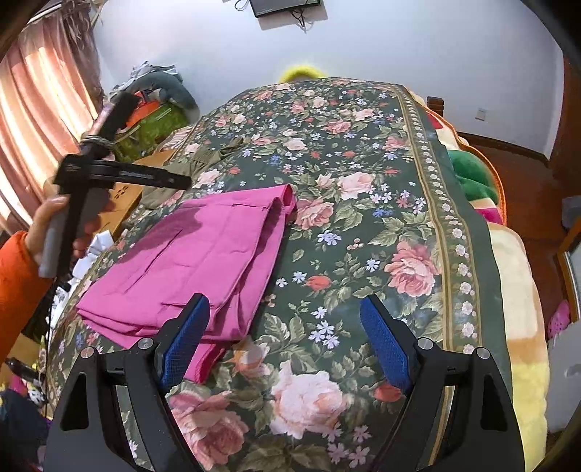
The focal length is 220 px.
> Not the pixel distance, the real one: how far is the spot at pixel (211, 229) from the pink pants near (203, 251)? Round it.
Around 3 cm.
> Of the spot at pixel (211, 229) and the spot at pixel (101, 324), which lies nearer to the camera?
It's the spot at pixel (101, 324).
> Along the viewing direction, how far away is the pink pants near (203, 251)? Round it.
Looks like 22 cm.
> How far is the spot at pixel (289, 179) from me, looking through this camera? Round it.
I'd estimate 34 cm.
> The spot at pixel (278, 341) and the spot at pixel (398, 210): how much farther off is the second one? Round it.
That's about 7 cm.
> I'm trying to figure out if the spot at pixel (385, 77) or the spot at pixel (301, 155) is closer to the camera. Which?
The spot at pixel (301, 155) sits closer.
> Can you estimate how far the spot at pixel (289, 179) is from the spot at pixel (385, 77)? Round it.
130 cm
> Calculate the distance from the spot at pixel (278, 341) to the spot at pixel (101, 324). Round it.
17 cm or so.
